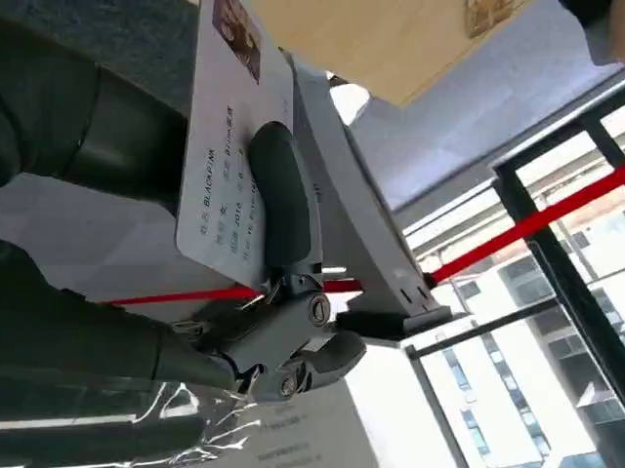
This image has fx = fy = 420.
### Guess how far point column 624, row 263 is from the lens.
Point column 624, row 263 is at a depth of 319.6 cm.

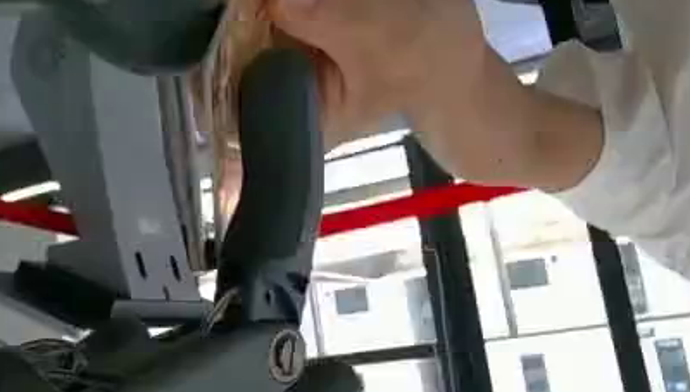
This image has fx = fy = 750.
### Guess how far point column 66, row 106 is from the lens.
Point column 66, row 106 is at a depth of 131.9 cm.

